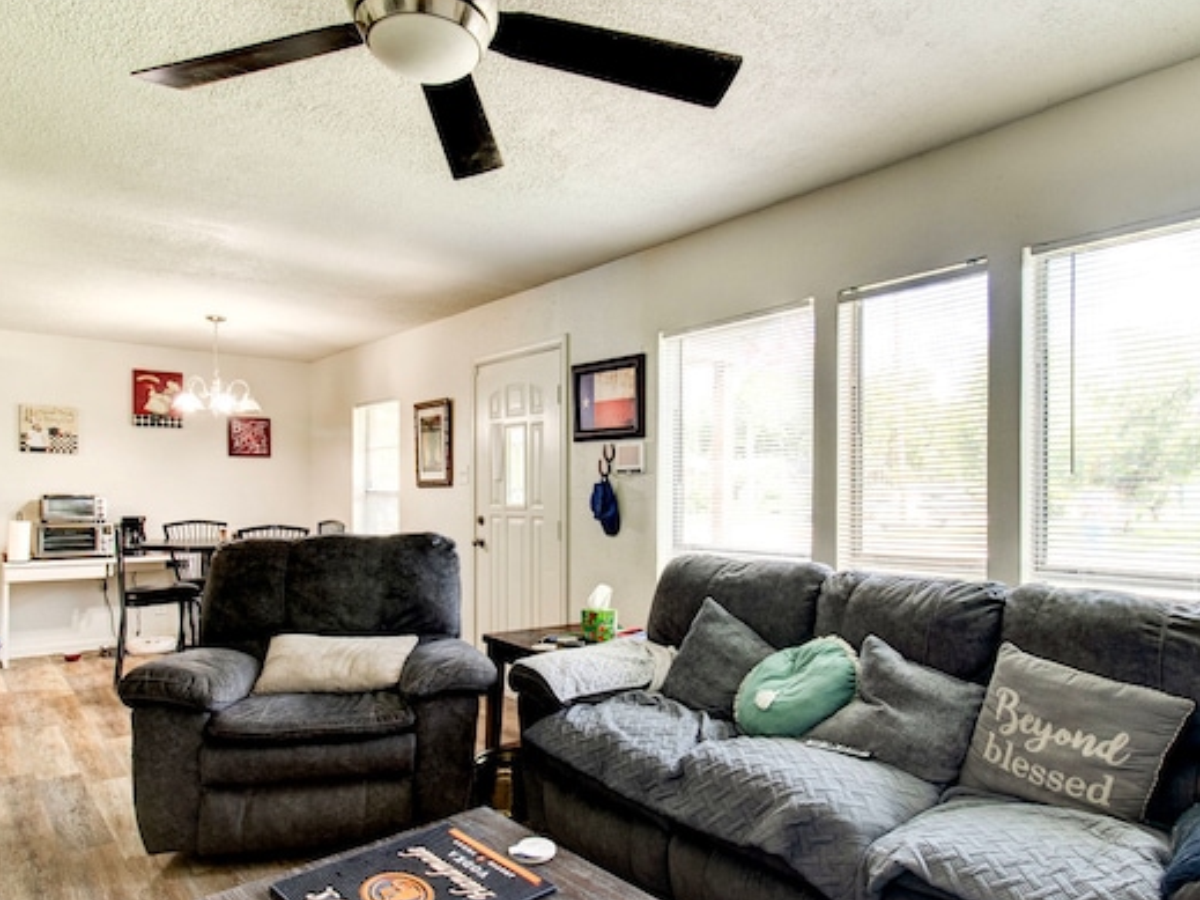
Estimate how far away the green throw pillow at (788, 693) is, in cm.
226.2
